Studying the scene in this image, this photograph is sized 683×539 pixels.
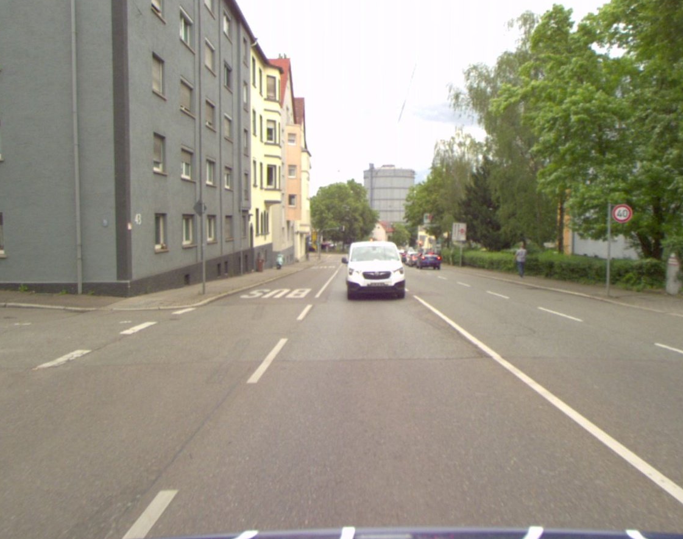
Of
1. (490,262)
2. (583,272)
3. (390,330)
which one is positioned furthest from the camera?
(490,262)

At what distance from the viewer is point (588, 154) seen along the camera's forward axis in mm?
24939

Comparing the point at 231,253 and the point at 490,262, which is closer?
the point at 231,253

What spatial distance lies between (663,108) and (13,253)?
20.5 metres

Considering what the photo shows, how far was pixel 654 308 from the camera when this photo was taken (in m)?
16.6

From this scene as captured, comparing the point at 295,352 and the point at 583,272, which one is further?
the point at 583,272

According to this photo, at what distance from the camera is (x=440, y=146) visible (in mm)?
63706

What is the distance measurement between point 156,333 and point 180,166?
35.9 feet

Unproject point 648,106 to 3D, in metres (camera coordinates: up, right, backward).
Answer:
(5.59, 10.49, -18.61)

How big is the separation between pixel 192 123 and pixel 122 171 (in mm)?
7101

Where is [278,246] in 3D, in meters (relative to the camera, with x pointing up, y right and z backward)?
(2.14, -5.59, -49.28)

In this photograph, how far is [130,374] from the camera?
792cm

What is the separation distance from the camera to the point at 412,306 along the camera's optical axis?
1550 cm

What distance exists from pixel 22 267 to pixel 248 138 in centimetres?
1929

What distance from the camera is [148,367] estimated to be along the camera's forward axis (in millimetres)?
8286

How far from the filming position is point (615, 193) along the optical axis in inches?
877

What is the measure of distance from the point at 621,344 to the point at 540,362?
9.34ft

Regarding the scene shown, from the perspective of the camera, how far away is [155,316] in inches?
553

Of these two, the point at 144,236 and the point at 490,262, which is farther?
the point at 490,262

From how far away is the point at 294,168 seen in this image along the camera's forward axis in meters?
53.7

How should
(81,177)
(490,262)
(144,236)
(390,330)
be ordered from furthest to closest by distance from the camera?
1. (490,262)
2. (144,236)
3. (81,177)
4. (390,330)

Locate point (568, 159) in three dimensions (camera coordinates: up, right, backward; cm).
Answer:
(480, 979, -2368)

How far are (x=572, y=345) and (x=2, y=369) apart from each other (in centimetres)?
925
